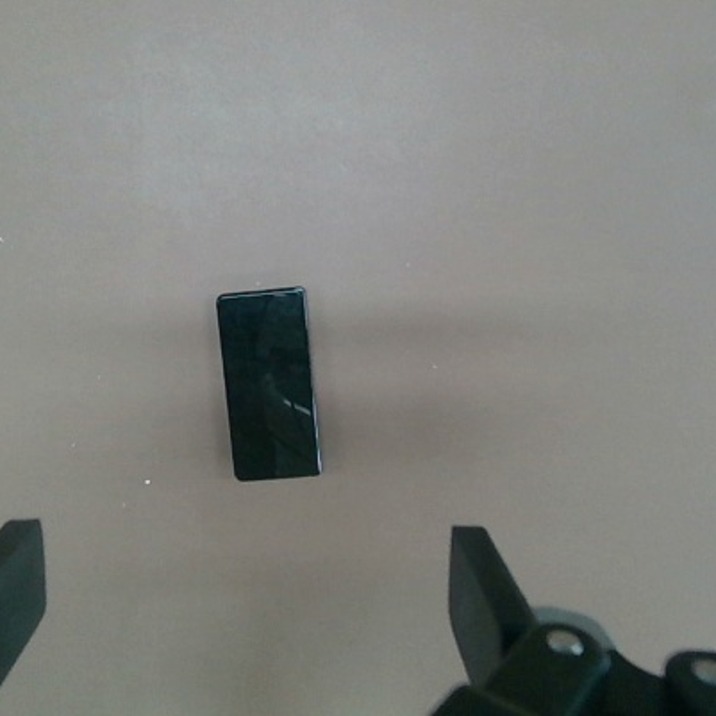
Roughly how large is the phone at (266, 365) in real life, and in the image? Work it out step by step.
Physical size ~ 15.5 cm
Edges: (260, 292), (277, 477)
Size in pixels = sqrt((277 - 260)**2 + (477 - 292)**2) = 186 px
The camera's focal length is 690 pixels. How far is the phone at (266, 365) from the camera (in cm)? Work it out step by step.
Depth = focal length * physical size / size in pixels = 690 * 15.5 / 186 = 57.5 cm
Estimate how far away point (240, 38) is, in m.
0.54
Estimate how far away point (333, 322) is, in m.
0.57
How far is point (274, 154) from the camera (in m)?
0.55
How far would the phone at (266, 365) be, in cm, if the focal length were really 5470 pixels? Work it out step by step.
Depth = focal length * physical size / size in pixels = 5470 * 15.5 / 186 = 455.8 cm
